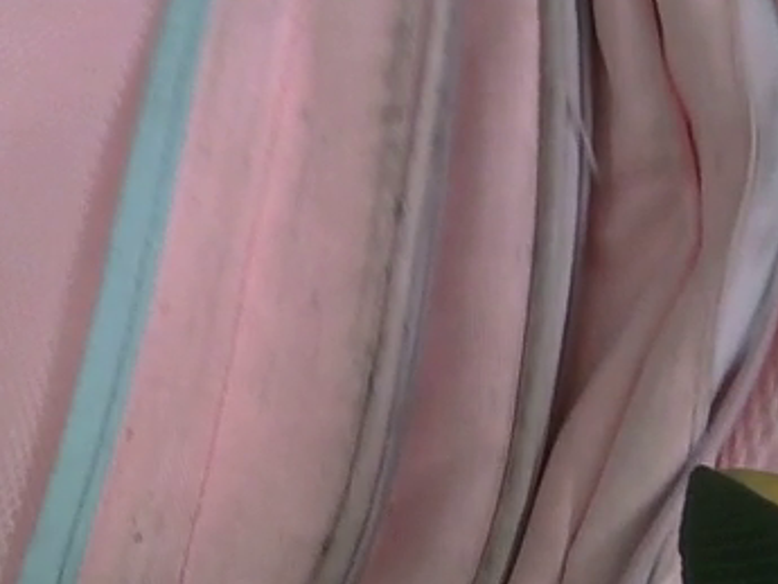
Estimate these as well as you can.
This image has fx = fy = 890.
Input: Describe the move, relative to the hand, that would put the fingertips at the large pink woven-fabric backpack located at column 249, row 131.
Output: left by 1.1 cm, up by 0.8 cm and forward by 9.1 cm
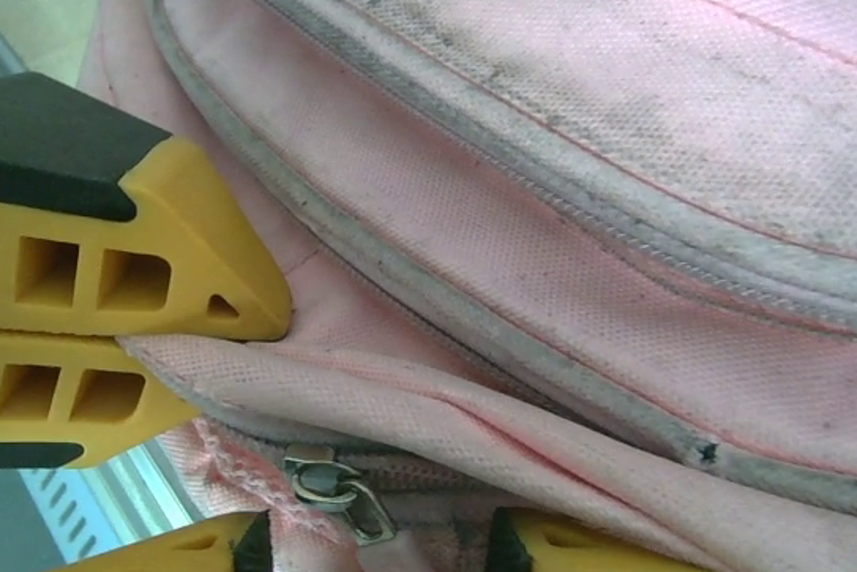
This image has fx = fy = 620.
Input: Describe the move, relative to the hand, that would put the fingertips at the backpack located at column 561, row 182.
Output: right by 2.1 cm, up by 5.5 cm and forward by 0.7 cm
